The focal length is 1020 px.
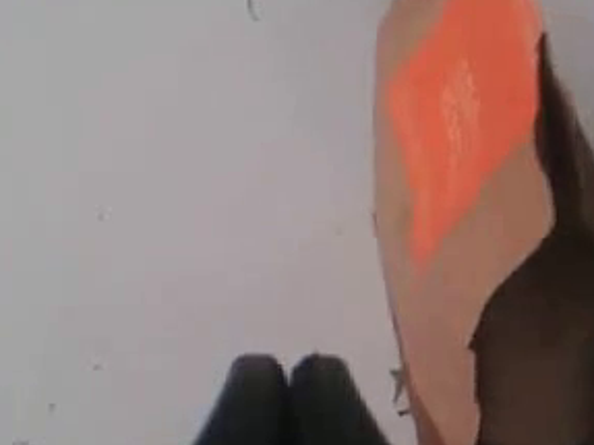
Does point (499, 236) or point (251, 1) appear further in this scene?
point (251, 1)

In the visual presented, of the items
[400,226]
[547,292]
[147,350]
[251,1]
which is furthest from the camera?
[251,1]

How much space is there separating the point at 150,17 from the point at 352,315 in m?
0.189

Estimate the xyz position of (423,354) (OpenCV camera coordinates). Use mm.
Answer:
(34, 36, 281)

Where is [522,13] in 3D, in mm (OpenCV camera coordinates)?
(46, -42, 205)

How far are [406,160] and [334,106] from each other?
15.2 centimetres

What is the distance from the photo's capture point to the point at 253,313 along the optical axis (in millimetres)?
365

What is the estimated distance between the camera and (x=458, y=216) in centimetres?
23.2

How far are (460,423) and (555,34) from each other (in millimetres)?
205

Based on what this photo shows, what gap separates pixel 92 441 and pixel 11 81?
18.5 cm

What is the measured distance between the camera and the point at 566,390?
0.260 meters

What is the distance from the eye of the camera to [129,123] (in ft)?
1.407

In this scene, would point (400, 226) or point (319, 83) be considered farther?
point (319, 83)

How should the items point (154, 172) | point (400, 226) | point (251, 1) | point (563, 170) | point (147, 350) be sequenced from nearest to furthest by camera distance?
point (563, 170)
point (400, 226)
point (147, 350)
point (154, 172)
point (251, 1)

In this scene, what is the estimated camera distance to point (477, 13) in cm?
23.5

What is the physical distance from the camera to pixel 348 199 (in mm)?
388

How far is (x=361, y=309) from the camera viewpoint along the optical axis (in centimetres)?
35.9

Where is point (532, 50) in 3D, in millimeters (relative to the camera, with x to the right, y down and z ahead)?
(45, -33, 195)

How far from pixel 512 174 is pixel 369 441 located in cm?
12.1

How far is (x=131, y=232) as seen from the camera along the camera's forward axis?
15.51 inches

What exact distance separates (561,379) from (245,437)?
6.86 inches

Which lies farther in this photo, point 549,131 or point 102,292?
point 102,292

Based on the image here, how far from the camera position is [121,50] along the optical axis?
0.456 metres
